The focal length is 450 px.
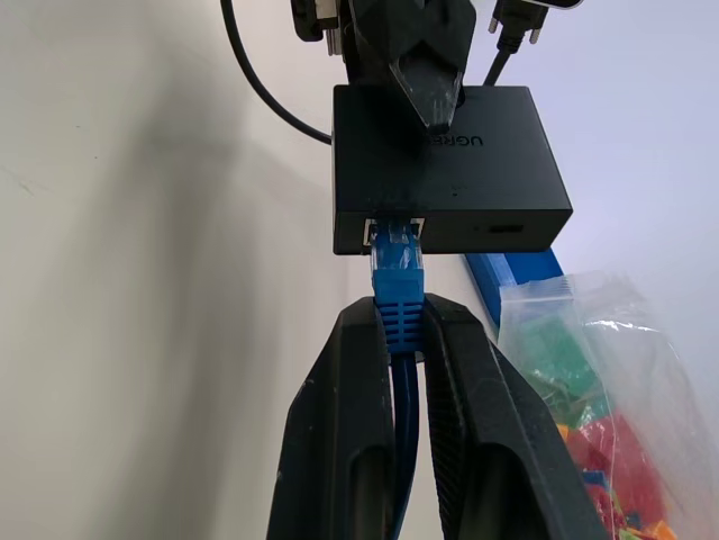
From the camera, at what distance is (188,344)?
14.9 centimetres

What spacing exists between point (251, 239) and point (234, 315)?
0.145 ft

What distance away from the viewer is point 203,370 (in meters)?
0.148

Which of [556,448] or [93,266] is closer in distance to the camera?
[556,448]

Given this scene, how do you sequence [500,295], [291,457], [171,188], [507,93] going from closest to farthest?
1. [291,457]
2. [507,93]
3. [171,188]
4. [500,295]

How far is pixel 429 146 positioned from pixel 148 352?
0.102 meters

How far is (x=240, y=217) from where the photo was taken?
0.669 feet

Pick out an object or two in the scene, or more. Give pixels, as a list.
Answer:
- cable (399, 302)

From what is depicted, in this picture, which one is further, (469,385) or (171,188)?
(171,188)

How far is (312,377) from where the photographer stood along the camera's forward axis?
0.241 feet

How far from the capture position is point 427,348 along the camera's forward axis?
8.5 centimetres

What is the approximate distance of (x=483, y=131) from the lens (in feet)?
0.388

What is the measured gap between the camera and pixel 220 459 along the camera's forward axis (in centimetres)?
13.7

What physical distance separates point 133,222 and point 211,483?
3.52 inches

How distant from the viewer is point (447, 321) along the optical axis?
3.11 inches

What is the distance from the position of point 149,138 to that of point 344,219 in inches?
4.48

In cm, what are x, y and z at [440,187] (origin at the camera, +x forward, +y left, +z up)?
(10.8, -2.1, 2.0)

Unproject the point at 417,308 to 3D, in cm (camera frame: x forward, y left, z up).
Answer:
(9.3, -1.3, -0.8)
